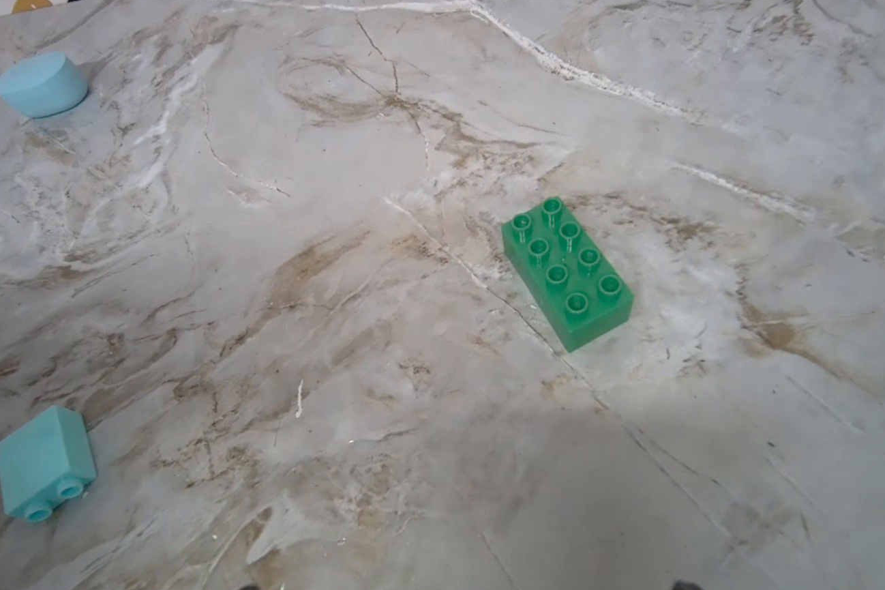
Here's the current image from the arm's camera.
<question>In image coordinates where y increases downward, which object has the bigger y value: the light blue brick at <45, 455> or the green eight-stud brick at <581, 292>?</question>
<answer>The light blue brick.</answer>
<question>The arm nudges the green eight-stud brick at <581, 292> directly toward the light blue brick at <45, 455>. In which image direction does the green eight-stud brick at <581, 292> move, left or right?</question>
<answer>Left.</answer>
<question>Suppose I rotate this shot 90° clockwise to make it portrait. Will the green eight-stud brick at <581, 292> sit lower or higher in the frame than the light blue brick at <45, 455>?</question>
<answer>Lower.</answer>
